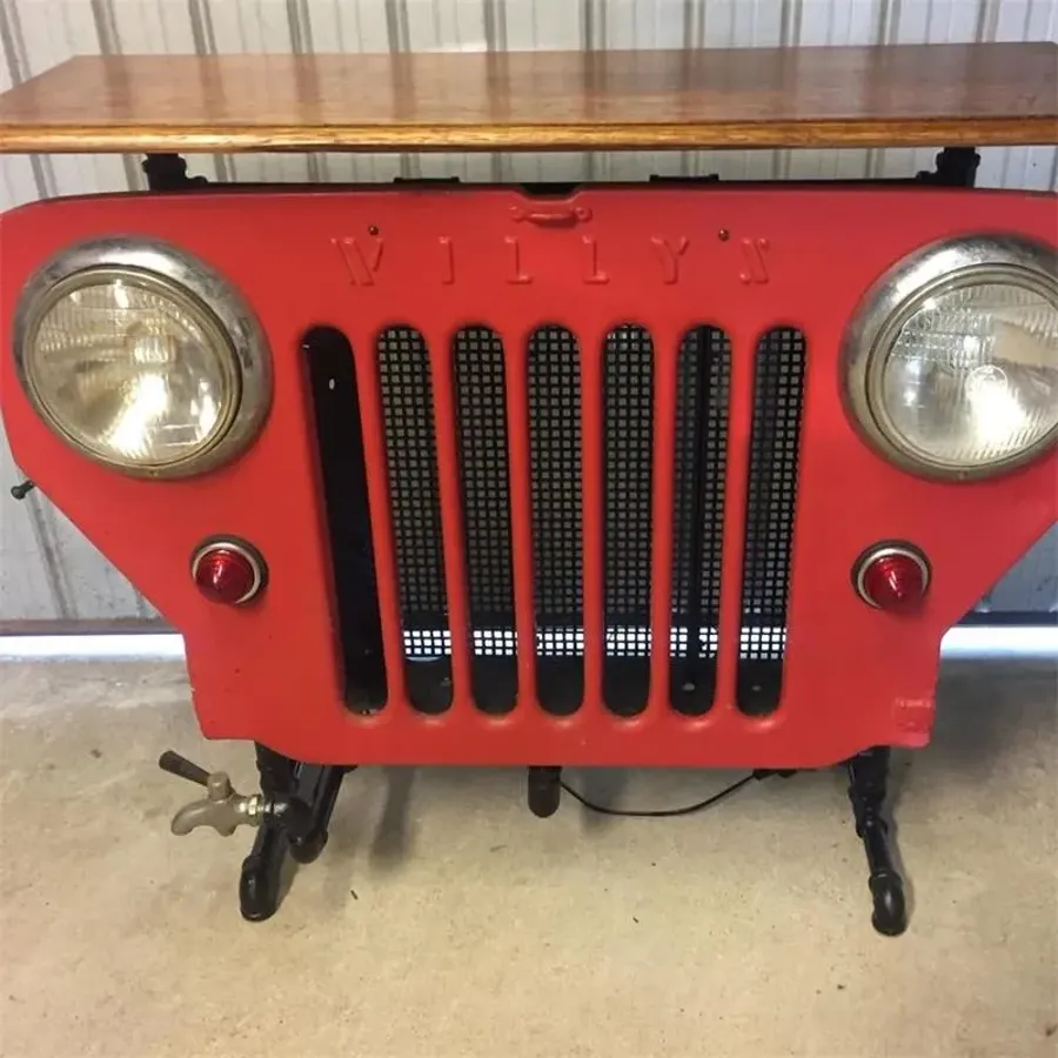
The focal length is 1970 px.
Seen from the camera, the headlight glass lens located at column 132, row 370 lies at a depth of 1.52 m.
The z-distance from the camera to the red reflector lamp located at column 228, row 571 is 1.60 m.
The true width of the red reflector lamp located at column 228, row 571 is 0.06 m.
